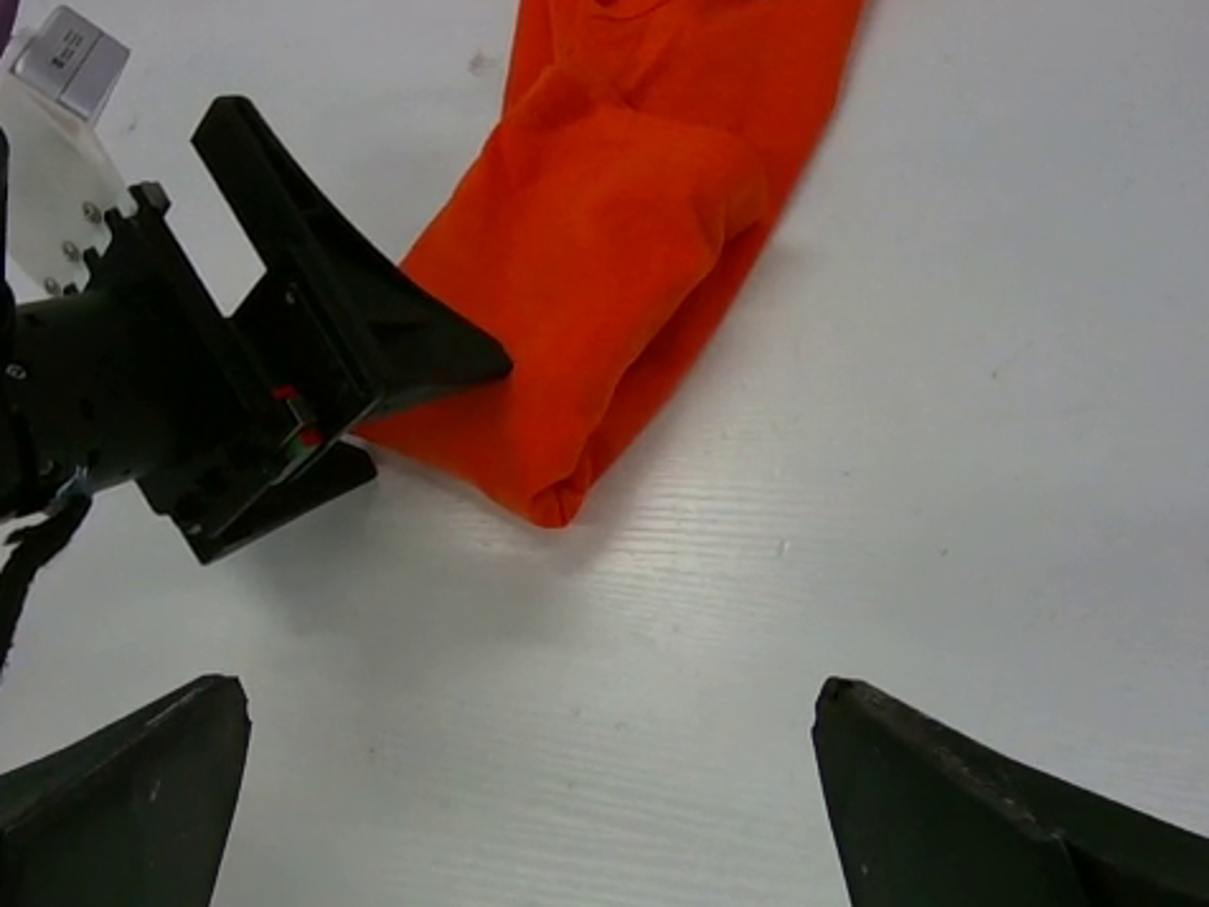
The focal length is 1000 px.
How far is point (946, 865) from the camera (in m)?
0.10
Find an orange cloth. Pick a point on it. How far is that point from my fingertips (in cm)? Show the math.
Where the fingertips would meet: at (524, 703), depth ~ 14.9 cm
Orange cloth: at (671, 90), depth ~ 40.3 cm
Forward = object depth - fingertip depth = 40.3 - 14.9 = 25.4 cm
Right of the fingertips ~ 6.0 cm
Down from the fingertips ~ -21.2 cm
Distance = sqrt(forward**2 + right**2 + down**2) = sqrt(25.4**2 + 6.0**2 + (-21.2)**2) = 33.6 cm
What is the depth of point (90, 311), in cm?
27.8
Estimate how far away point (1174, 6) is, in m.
0.38
